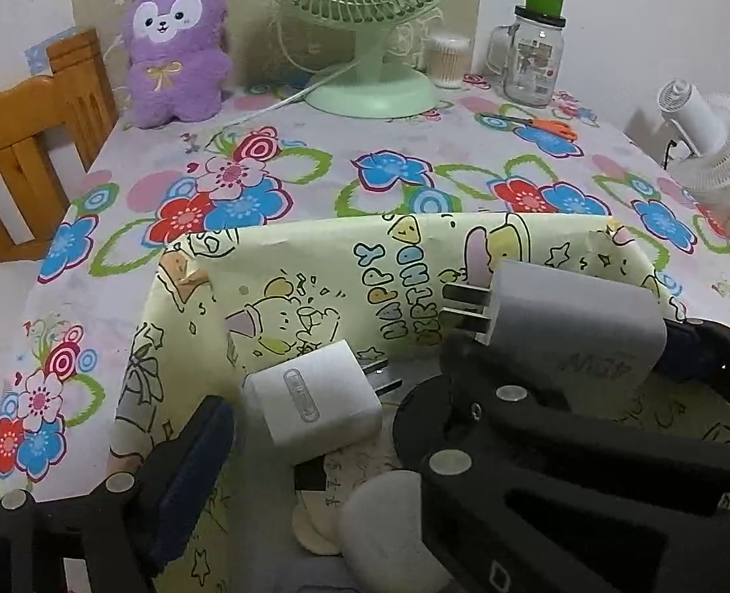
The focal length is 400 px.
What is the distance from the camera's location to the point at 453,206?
31.0 centimetres

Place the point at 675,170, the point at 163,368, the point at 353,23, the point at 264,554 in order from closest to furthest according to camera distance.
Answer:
the point at 163,368 → the point at 264,554 → the point at 353,23 → the point at 675,170

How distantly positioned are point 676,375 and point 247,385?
0.553 feet

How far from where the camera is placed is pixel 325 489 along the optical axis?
0.511 ft

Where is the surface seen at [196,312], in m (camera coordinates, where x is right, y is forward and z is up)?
(-0.062, 0.140, -0.006)

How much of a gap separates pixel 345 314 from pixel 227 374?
5.8 centimetres

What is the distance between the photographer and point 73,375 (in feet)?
0.656

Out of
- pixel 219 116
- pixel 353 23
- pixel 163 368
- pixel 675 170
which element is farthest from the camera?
pixel 675 170

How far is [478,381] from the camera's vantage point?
92 mm

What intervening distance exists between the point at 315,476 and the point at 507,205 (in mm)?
260

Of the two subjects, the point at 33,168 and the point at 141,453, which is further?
the point at 33,168

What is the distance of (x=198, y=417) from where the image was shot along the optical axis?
9.1cm

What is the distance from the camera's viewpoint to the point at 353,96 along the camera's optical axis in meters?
0.427

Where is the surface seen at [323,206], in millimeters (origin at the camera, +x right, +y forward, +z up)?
(-32, 309, 70)

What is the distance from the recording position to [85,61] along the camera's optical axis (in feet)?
1.198

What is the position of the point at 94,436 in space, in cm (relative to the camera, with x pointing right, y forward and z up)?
(-15.0, 17.7, -7.8)

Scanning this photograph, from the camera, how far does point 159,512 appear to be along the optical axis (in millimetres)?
62

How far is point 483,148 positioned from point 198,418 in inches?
15.22

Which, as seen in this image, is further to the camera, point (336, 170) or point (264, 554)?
point (336, 170)

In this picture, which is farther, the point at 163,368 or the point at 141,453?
the point at 163,368

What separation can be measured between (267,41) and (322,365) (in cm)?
50.4

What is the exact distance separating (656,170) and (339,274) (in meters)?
0.492

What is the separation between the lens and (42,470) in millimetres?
157
